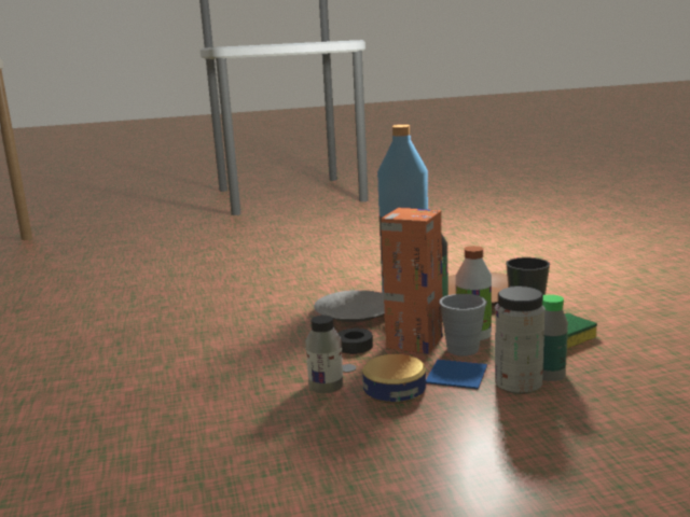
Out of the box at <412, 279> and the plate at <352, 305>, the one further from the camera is the plate.
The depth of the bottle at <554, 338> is 94.3 cm.
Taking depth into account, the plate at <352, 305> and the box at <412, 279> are 25.1 cm apart.
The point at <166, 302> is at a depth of 135.0 cm.
